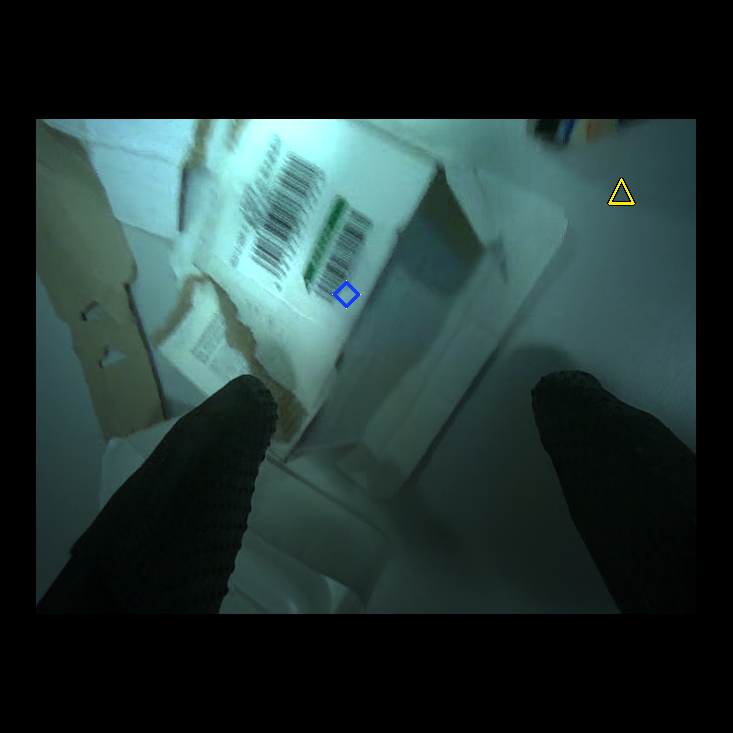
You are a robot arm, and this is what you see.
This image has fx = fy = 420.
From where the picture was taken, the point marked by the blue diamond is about 98 millimetres away.
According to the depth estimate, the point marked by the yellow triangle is 92 millimetres from the camera.
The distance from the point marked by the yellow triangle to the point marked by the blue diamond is 65 millimetres.
